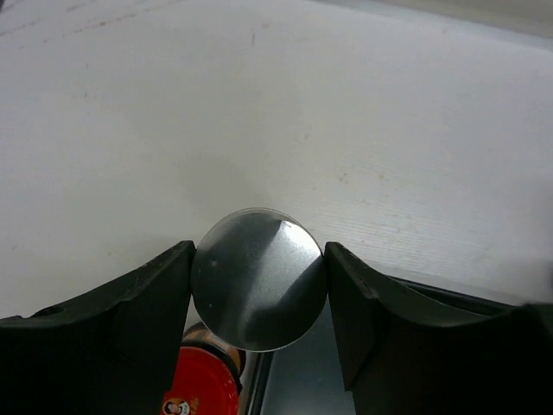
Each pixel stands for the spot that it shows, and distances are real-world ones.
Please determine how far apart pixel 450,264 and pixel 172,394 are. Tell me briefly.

The 3D distance between pixel 450,264 and pixel 172,394 comes to 298 mm.

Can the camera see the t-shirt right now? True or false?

False.

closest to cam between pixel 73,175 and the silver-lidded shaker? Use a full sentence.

Between pixel 73,175 and the silver-lidded shaker, the one closer to the camera is the silver-lidded shaker.

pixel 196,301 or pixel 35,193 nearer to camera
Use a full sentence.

Of pixel 196,301 and pixel 35,193, the shallower in depth is pixel 196,301.

